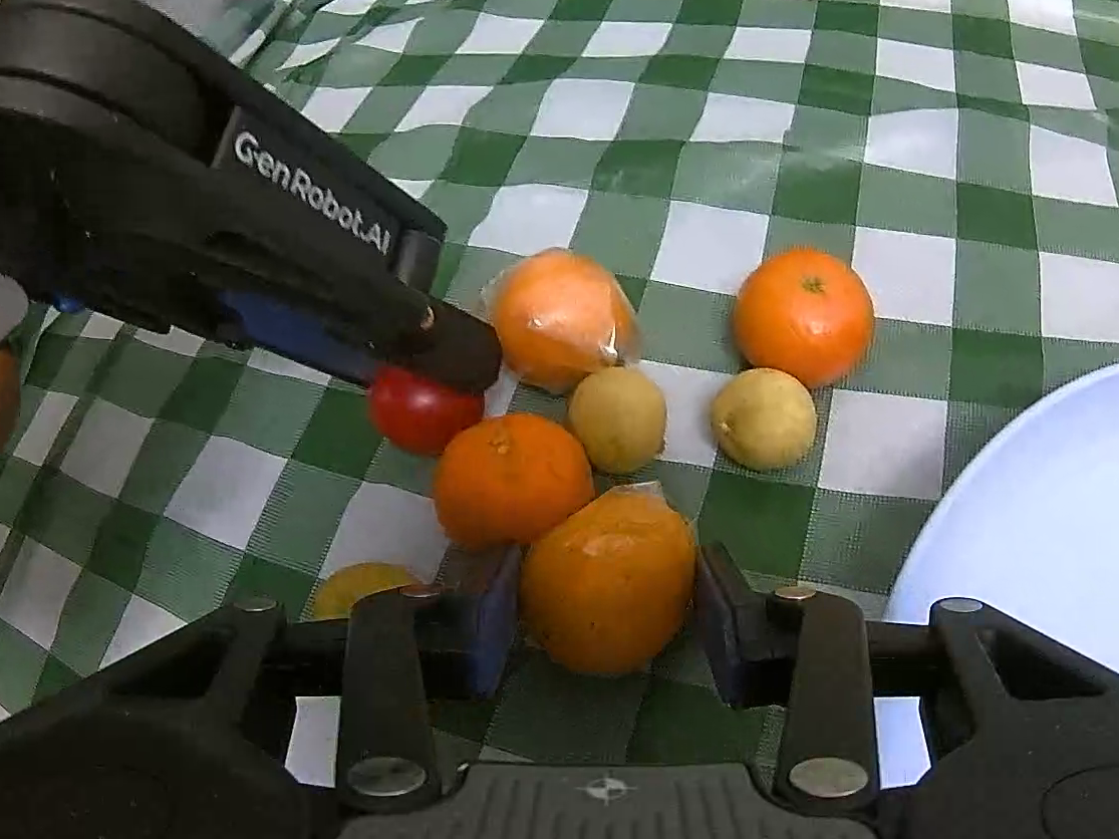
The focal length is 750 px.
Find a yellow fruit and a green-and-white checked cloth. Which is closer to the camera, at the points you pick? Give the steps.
Yellow fruit: pixel (617, 409), depth ≈ 18.3 cm
Green-and-white checked cloth: pixel (1036, 15), depth ≈ 26.7 cm
Compare the depths: 18.3 < 26.7
Closer to the camera: yellow fruit
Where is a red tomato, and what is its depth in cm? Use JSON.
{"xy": [416, 413], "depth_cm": 18.3}
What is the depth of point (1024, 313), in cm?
19.7
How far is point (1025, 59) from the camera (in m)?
0.257
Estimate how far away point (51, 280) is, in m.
0.102
